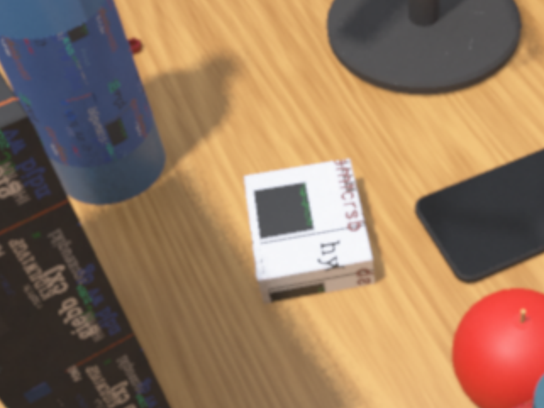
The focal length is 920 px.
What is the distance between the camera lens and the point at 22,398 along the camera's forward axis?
1.268 ft

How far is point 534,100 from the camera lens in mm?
682

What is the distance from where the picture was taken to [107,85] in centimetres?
59.9

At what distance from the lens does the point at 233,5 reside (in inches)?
31.28
